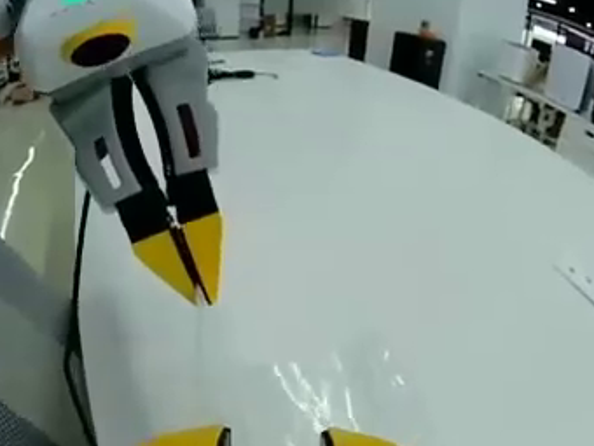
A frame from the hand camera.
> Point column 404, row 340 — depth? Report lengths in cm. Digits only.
32
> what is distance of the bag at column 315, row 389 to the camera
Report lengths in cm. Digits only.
27
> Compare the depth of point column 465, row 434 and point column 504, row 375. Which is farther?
point column 504, row 375
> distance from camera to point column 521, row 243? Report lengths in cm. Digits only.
48
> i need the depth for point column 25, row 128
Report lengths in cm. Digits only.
296
